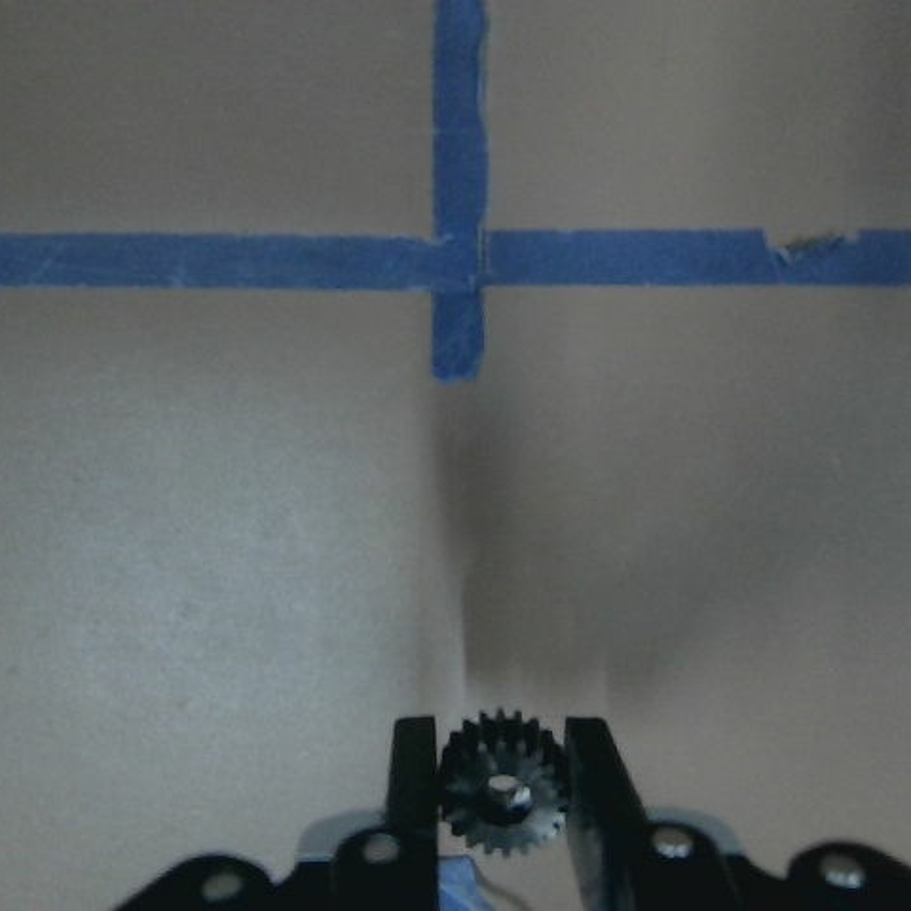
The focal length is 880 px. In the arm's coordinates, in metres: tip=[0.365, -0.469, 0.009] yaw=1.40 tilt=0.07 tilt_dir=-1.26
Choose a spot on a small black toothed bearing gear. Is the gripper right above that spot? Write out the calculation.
Small black toothed bearing gear: at (498, 788)
Spot straight below the gripper: (499, 773)
Error right in the picture ≈ -0.001 m
Error up in the picture ≈ 0.004 m
Picture right, in the arm's axes = (cos(yaw), sin(yaw)) = (cos(1.40), sin(1.40)) = (0.170, 0.985)
Picture up, in the arm's axes = (-sin(yaw), cos(yaw)) = (-0.985, 0.170)
Move = error right × picture right + error up × picture up = -0.001 × (0.170, 0.985) + 0.004 × (-0.985, 0.170) = (-0.004, 0.000) m
Goal = tip + move = (0.365, -0.469) + (-0.004, 0.000) = (0.361, -0.469) m
Length of the move = √((-0.004)² + 0.000²) = 0.004 m
Lined up (within 0.02 m)? 0.004 < 0.02, so yes
